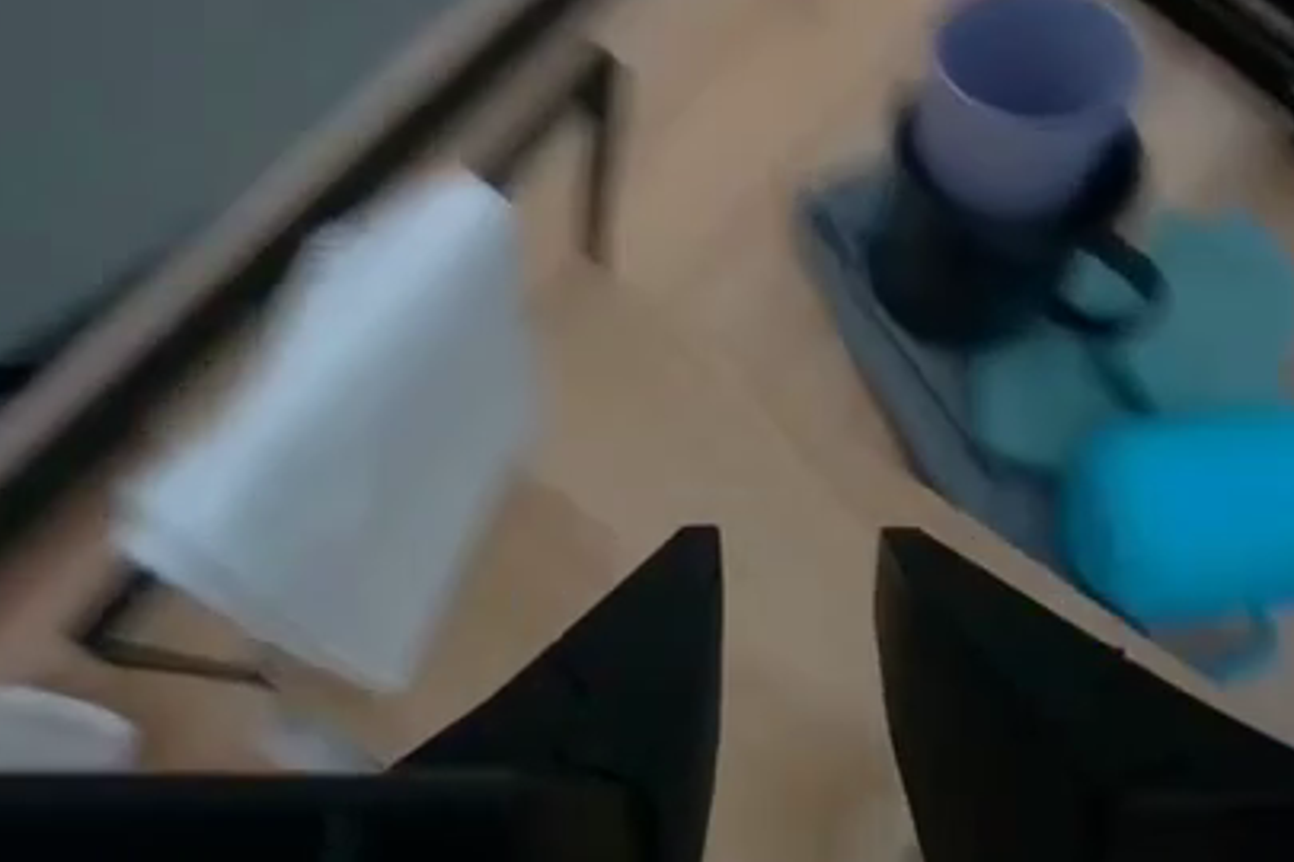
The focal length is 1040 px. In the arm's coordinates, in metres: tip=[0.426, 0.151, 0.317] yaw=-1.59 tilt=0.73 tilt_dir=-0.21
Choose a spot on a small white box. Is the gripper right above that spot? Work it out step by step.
Small white box: at (333, 448)
Where the gripper would land: (619, 750)
Offset right in the picture ≈ -0.082 m
Offset up in the picture ≈ 0.059 m
Picture right, in the arm's axes = (cos(yaw), sin(yaw)) = (cos(-1.59), sin(-1.59)) = (-0.019, -1.000)
Picture up, in the arm's axes = (-sin(yaw), cos(yaw)) = (1.000, -0.019)
Move = offset right * picture right + offset up * picture up = -0.082 * (-0.019, -1.000) + 0.059 * (1.000, -0.019) = (0.061, 0.081) m
New position = tip + move = (0.426, 0.151) + (0.061, 0.081) = (0.487, 0.232) m
Length of the move = sqrt(0.061^2 + 0.081^2) = 0.101 m
Lined up (within 0.02 m)? 0.101 >= 0.02, so no
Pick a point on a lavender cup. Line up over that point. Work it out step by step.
Lavender cup: at (1027, 84)
Where the gripper would land: (619, 750)
Offset right in the picture ≈ 0.141 m
Offset up in the picture ≈ 0.239 m
Picture right, in the arm's axes = (cos(yaw), sin(yaw)) = (cos(-1.59), sin(-1.59)) = (-0.019, -1.000)
Picture up, in the arm's axes = (-sin(yaw), cos(yaw)) = (1.000, -0.019)
Move = offset right * picture right + offset up * picture up = 0.141 * (-0.019, -1.000) + 0.239 * (1.000, -0.019) = (0.236, -0.146) m
New position = tip + move = (0.426, 0.151) + (0.236, -0.146) = (0.662, 0.005) m
Length of the move = sqrt(0.236^2 + (-0.146)^2) = 0.278 m
Lined up to begin with (within 0.02 m)? 0.278 >= 0.02, so no
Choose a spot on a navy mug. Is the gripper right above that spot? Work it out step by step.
Navy mug: at (972, 269)
Where the gripper would land: (619, 750)
Offset right in the picture ≈ 0.132 m
Offset up in the picture ≈ 0.182 m
Picture right, in the arm's axes = (cos(yaw), sin(yaw)) = (cos(-1.59), sin(-1.59)) = (-0.019, -1.000)
Picture up, in the arm's axes = (-sin(yaw), cos(yaw)) = (1.000, -0.019)
Move = offset right * picture right + offset up * picture up = 0.132 * (-0.019, -1.000) + 0.182 * (1.000, -0.019) = (0.179, -0.135) m
New position = tip + move = (0.426, 0.151) + (0.179, -0.135) = (0.605, 0.016) m
Length of the move = sqrt(0.179^2 + (-0.135)^2) = 0.224 m
Lined up (within 0.02 m)? 0.224 >= 0.02, so no
